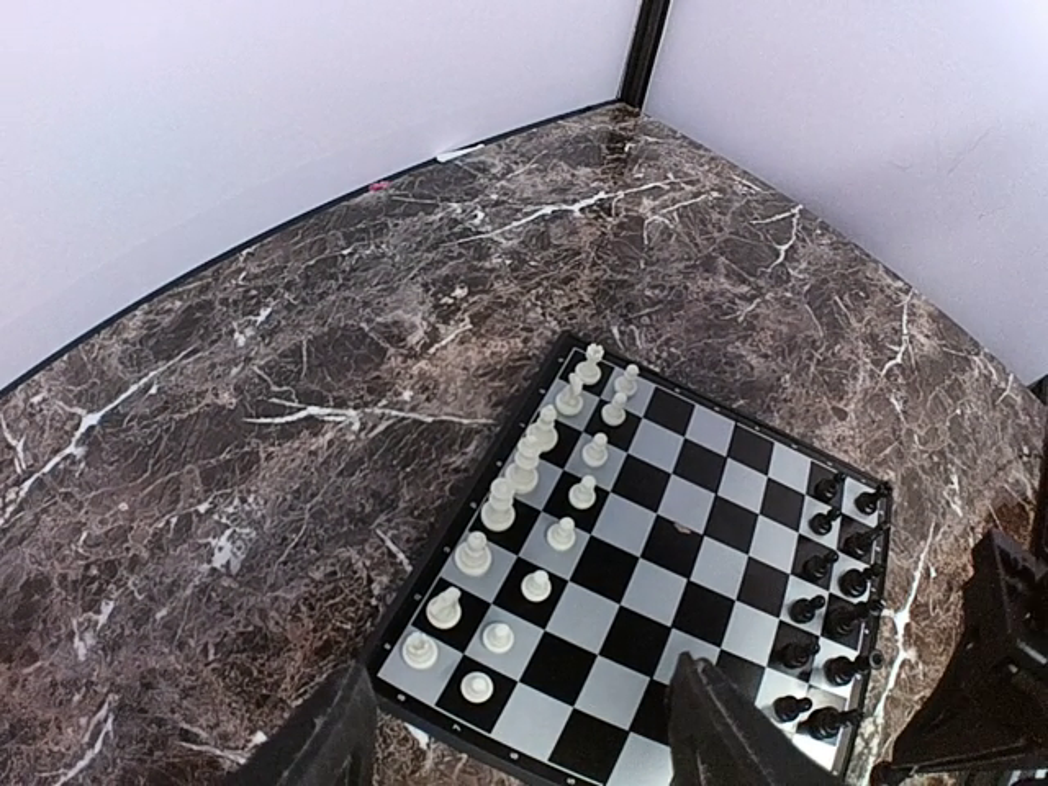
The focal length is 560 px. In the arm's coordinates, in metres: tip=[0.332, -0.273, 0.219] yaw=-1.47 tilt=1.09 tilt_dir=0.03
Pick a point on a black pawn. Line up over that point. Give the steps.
Black pawn: at (788, 708)
Going straight down, the gripper lands at: (471, 742)
Offset right in the picture: about 0.173 m
Offset up in the picture: about 0.005 m
Picture right, in the arm's axes = (cos(yaw), sin(yaw)) = (cos(-1.47), sin(-1.47)) = (0.101, -0.995)
Picture up, in the arm's axes = (-sin(yaw), cos(yaw)) = (0.995, 0.101)
Move = offset right * picture right + offset up * picture up = 0.173 * (0.101, -0.995) + 0.005 * (0.995, 0.101) = (0.022, -0.172) m
New position = tip + move = (0.332, -0.273) + (0.022, -0.172) = (0.354, -0.445) m
Length of the move = sqrt(0.022^2 + (-0.172)^2) = 0.173 m
Lined up to begin with (within 0.02 m)? 0.173 >= 0.02, so no
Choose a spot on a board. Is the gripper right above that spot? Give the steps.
Board: at (690, 552)
Going straight down, the gripper lands at: (471, 742)
Offset right in the picture: about 0.127 m
Offset up in the picture: about 0.106 m
Picture right, in the arm's axes = (cos(yaw), sin(yaw)) = (cos(-1.47), sin(-1.47)) = (0.101, -0.995)
Picture up, in the arm's axes = (-sin(yaw), cos(yaw)) = (0.995, 0.101)
Move = offset right * picture right + offset up * picture up = 0.127 * (0.101, -0.995) + 0.106 * (0.995, 0.101) = (0.118, -0.116) m
New position = tip + move = (0.332, -0.273) + (0.118, -0.116) = (0.450, -0.389) m
Length of the move = sqrt(0.118^2 + (-0.116)^2) = 0.165 m
Lined up (within 0.02 m)? 0.165 >= 0.02, so no
